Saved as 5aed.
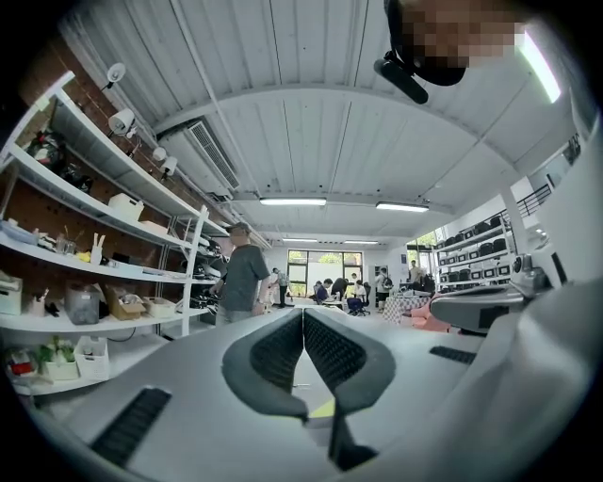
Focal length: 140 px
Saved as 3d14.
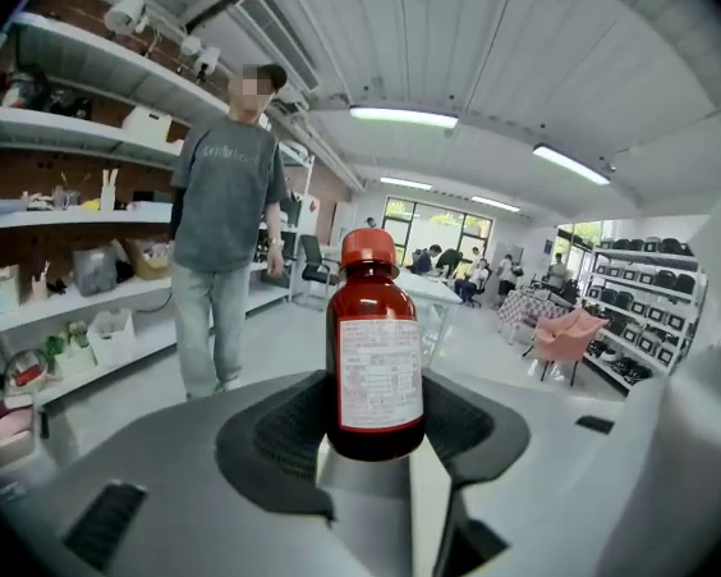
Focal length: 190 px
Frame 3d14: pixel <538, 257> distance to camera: 4.32m
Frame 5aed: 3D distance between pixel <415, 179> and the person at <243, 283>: 3.05m
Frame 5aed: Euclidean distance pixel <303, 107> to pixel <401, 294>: 3.71m
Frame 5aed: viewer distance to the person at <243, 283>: 1.21m
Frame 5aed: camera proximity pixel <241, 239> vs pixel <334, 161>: Pixel <241, 239>
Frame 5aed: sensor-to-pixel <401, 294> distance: 2.66m
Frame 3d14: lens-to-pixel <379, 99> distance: 1.75m
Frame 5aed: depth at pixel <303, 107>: 1.21m
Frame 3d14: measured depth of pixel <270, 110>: 1.74m
